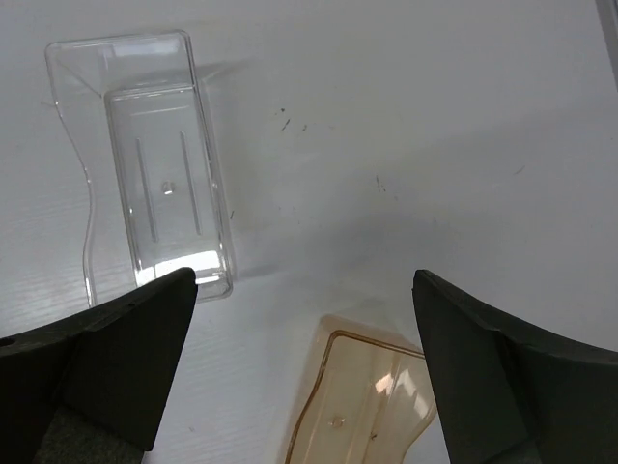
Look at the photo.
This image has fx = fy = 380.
From the lens, the spot at x=110, y=126 is about 10.8 in away.
Between the spot at x=24, y=416 and the spot at x=399, y=136, the one that comes first in depth is the spot at x=24, y=416.
The z-distance from the camera to the spot at x=133, y=212 is 10.8 in.
